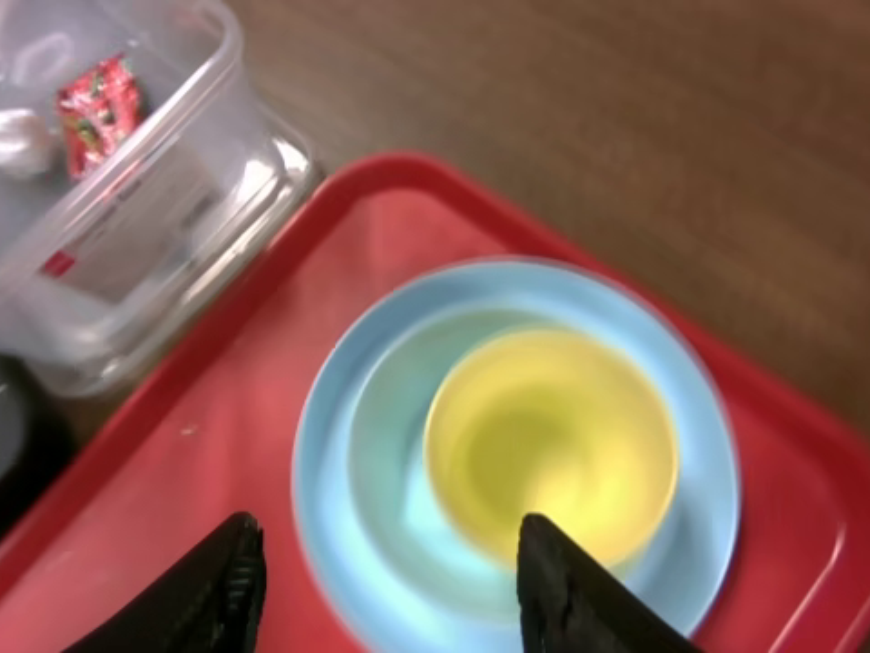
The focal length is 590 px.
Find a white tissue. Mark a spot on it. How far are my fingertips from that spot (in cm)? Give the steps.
Where the fingertips would meet: at (386, 540), depth ≈ 9.5 cm
White tissue: at (4, 138), depth ≈ 31.7 cm
Forward = object depth - fingertip depth = 31.7 - 9.5 = 22.2 cm
Right of the fingertips ≈ -20.8 cm
Down from the fingertips ≈ -13.6 cm
Total distance = sqrt(forward^2 + right^2 + down^2) = sqrt(22.2^2 + (-20.8)^2 + (-13.6)^2) = 33.3 cm
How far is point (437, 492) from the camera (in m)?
0.182
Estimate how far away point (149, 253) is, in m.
0.272
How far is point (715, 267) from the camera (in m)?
0.285
